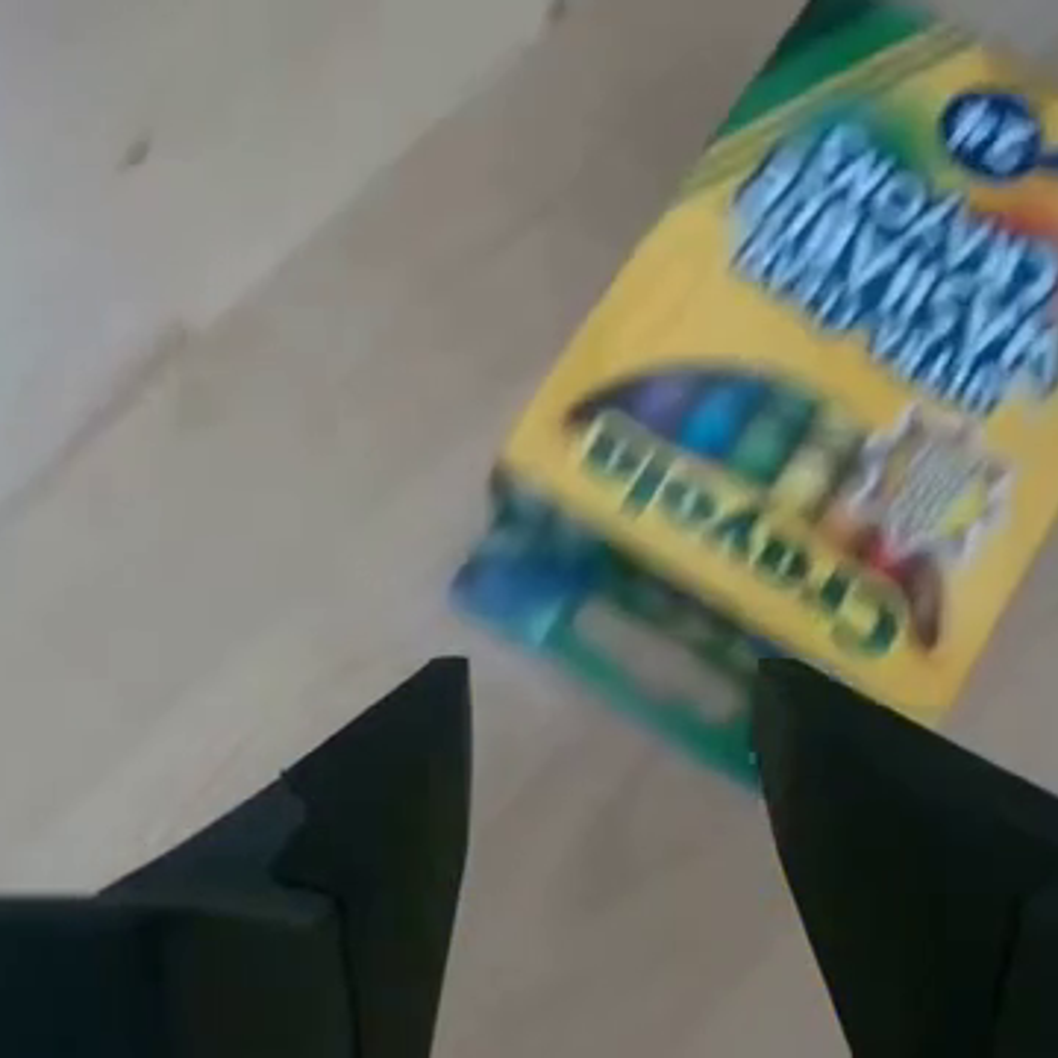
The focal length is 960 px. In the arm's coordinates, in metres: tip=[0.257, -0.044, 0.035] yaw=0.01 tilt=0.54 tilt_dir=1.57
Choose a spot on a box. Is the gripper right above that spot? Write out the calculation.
Box: pixel (871, 374)
Where the gripper would land: (592, 708)
Gap right in the image ~ 0.040 m
Gap up in the image ~ 0.048 m
Image right, in the arm's axes = (cos(yaw), sin(yaw)) = (cos(0.01), sin(0.01)) = (1.000, 0.010)
Image up, in the arm's axes = (-sin(yaw), cos(yaw)) = (-0.010, 1.000)
Move = gap right * image right + gap up * image up = 0.040 * (1.000, 0.010) + 0.048 * (-0.010, 1.000) = (0.040, 0.048) m
Target = tip + move = (0.257, -0.044) + (0.040, 0.048) = (0.297, 0.004) m
Distance to move = sqrt(0.040**2 + 0.048**2) = 0.062 m
Lined up (within 0.02 m)? 0.062 >= 0.02, so no
